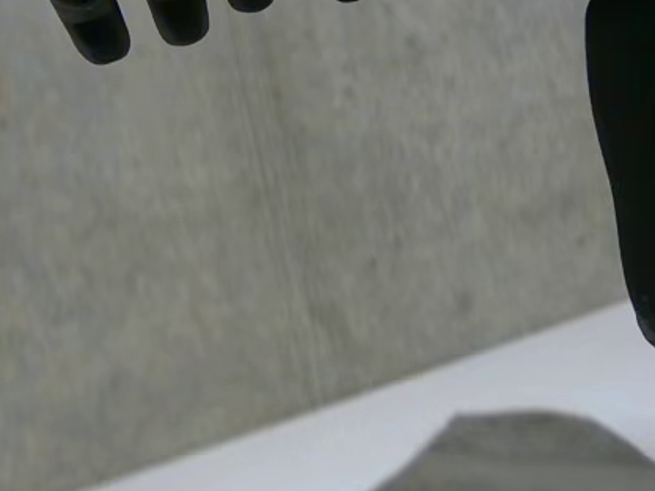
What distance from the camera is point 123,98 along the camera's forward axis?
0.638 metres

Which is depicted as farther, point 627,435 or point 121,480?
point 121,480

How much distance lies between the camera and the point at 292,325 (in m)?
0.713

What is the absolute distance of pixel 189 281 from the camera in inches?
26.52

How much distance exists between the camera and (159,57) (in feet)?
2.119

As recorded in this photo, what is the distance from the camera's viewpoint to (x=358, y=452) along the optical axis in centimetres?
59.6

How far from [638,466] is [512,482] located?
0.092m

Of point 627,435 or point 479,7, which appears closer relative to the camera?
point 627,435

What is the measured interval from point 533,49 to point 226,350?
543 mm

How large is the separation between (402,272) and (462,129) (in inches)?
7.69

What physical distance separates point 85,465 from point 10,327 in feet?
0.531

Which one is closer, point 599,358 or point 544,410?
point 544,410

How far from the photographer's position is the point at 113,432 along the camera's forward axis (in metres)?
0.661

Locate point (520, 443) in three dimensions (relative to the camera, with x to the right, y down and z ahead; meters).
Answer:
(0.162, 0.166, 0.507)

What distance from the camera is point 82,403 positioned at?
649 millimetres

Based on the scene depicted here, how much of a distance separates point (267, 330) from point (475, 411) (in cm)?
24.4

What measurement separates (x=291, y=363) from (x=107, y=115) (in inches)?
13.07

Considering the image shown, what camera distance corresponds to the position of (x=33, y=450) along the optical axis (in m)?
0.638

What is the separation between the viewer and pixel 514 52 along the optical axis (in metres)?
0.779

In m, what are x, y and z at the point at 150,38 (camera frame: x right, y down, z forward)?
(-0.181, -0.213, 0.641)

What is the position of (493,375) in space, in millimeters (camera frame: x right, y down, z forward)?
(194, 152, 707)
